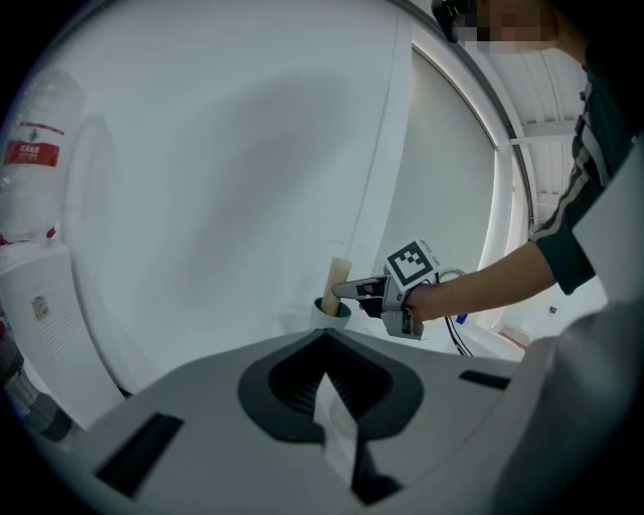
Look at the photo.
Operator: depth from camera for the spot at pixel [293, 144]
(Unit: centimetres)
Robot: about 30.4 centimetres
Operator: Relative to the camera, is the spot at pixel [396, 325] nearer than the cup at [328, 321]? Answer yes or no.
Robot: yes
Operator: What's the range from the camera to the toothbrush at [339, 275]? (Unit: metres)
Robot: about 0.314 metres
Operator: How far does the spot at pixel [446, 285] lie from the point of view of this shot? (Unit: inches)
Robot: about 8.1 inches
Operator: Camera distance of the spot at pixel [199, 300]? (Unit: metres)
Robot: about 0.315 metres
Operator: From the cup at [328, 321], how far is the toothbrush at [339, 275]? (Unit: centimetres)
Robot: about 9.7 centimetres
